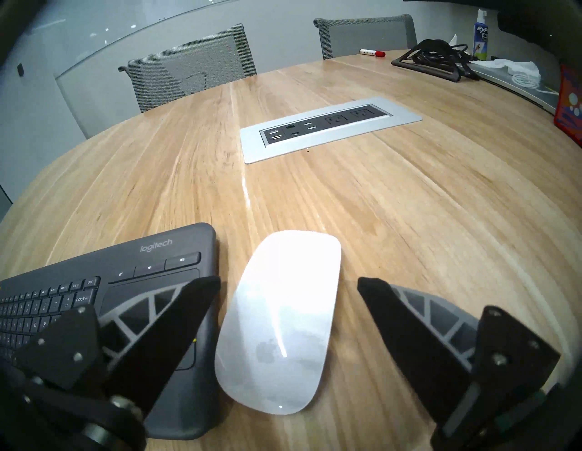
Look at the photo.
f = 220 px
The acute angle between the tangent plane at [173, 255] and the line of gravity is 87°.
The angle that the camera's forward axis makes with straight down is 44°.
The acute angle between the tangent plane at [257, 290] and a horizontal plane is 4°.
